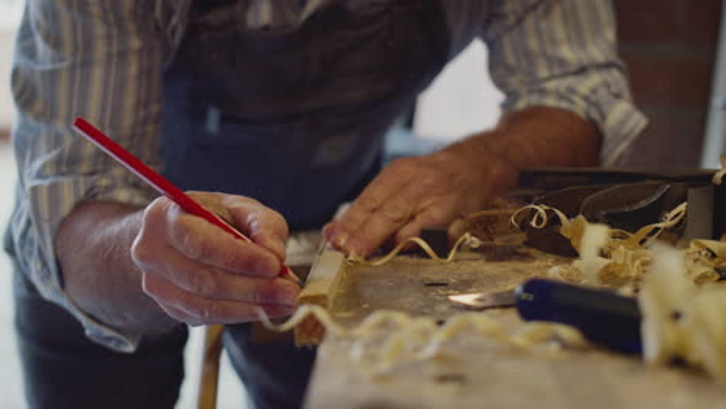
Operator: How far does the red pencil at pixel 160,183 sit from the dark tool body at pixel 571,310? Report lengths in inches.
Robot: Roughly 11.5 in.
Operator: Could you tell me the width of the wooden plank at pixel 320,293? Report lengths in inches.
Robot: Roughly 0.8 in.
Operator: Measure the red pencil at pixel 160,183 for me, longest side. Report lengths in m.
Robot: Roughly 0.192 m.
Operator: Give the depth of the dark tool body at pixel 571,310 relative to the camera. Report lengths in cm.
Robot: Roughly 63.3 cm.
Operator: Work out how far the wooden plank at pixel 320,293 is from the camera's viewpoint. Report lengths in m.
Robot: Roughly 0.705 m.
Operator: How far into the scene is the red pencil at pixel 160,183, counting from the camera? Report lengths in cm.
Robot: Roughly 73.8 cm.
